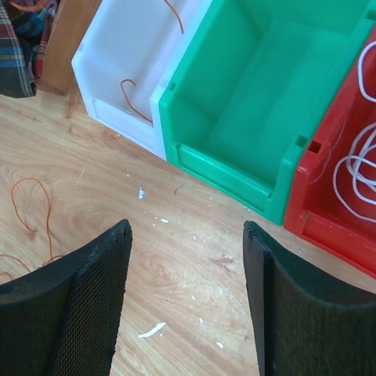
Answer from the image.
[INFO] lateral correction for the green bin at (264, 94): Right
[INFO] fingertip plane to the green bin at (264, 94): 18.5 centimetres
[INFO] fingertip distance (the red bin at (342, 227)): 12.4 centimetres
